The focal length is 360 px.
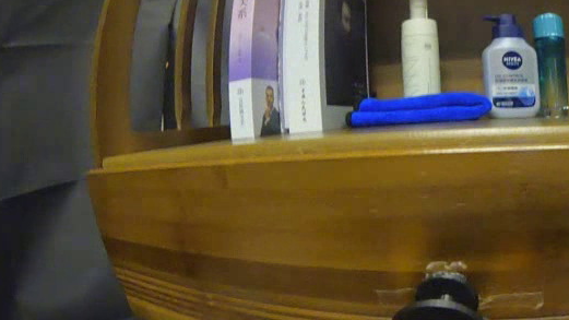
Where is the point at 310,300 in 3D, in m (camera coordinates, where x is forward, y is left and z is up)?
(0.177, -0.009, -0.083)

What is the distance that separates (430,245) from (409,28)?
12.99 inches

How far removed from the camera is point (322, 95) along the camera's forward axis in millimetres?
328

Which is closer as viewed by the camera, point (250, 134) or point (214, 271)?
point (214, 271)

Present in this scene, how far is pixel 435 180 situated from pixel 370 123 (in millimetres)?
202

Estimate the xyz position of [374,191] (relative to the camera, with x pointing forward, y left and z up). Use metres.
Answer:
(0.150, -0.038, -0.016)

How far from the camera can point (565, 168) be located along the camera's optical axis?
10.4 centimetres

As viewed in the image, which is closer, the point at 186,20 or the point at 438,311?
the point at 438,311

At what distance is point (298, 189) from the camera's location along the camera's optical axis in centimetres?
17.0

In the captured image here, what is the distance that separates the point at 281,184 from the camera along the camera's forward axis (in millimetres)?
175

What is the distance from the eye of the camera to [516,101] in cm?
31.6

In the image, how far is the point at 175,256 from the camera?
0.230 meters

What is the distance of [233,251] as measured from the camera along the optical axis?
19.9 cm

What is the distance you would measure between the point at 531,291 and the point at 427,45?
33.5 cm

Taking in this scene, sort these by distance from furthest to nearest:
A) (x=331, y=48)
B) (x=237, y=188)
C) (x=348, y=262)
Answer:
1. (x=331, y=48)
2. (x=237, y=188)
3. (x=348, y=262)

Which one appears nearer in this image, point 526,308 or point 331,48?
point 526,308

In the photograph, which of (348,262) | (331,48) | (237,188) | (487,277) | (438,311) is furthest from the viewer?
(331,48)

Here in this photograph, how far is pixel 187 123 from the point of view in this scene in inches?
14.50

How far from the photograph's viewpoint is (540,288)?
113 mm

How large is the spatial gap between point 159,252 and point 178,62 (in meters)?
0.220

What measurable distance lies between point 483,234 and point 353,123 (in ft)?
0.739

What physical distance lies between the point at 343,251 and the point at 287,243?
0.031 meters

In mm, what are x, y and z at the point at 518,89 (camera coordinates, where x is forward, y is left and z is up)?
(313, -238, 94)
